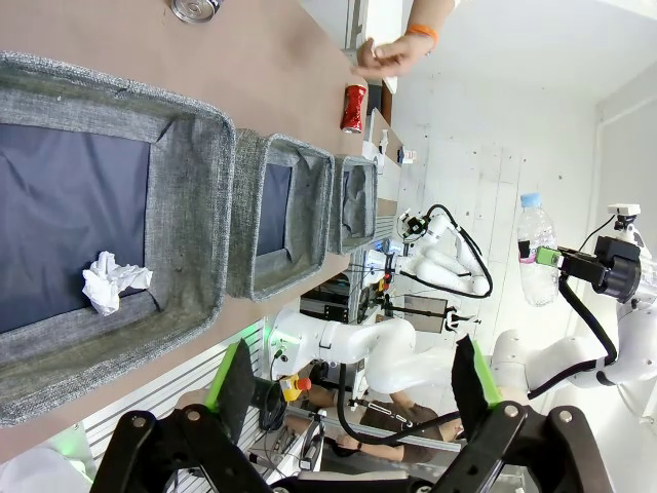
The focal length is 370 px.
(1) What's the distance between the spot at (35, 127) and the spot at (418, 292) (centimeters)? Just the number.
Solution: 271.5
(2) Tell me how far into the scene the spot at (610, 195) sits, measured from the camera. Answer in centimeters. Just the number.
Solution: 253.9
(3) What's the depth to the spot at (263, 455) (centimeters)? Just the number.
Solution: 101.2
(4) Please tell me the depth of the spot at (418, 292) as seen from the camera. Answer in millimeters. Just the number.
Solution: 2749
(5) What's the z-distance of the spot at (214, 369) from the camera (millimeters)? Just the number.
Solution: 772
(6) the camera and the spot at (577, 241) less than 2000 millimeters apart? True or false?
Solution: False
